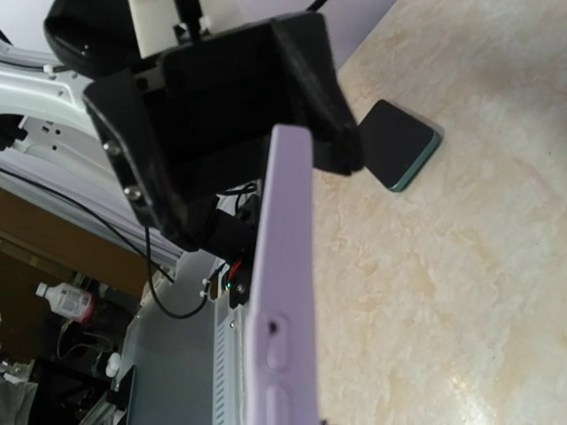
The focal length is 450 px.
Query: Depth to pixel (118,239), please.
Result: 87.2 centimeters.
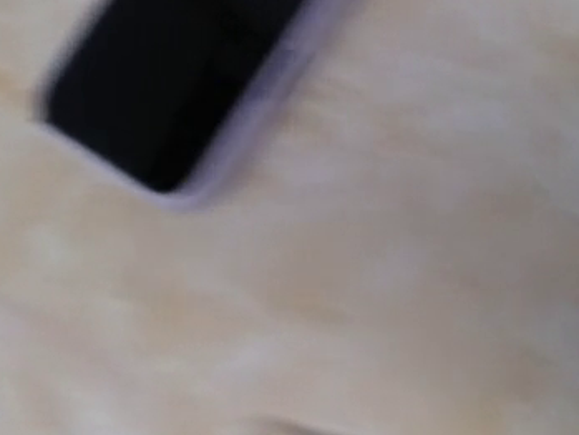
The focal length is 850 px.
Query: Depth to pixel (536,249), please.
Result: 22.1 centimeters.
